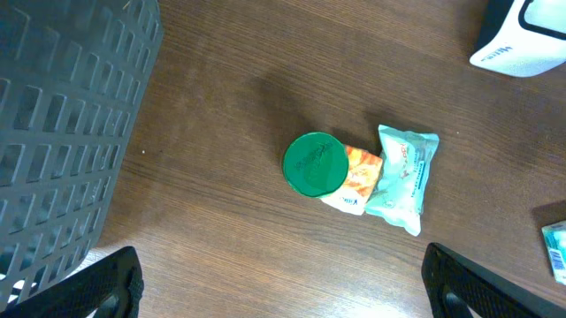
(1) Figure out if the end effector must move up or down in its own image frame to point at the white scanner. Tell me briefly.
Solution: That's a move up.
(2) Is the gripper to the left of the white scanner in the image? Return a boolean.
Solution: True
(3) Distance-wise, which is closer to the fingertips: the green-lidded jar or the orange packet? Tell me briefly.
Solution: Should be the green-lidded jar.
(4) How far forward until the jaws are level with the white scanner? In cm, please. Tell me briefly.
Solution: The white scanner is 27.1 centimetres ahead.
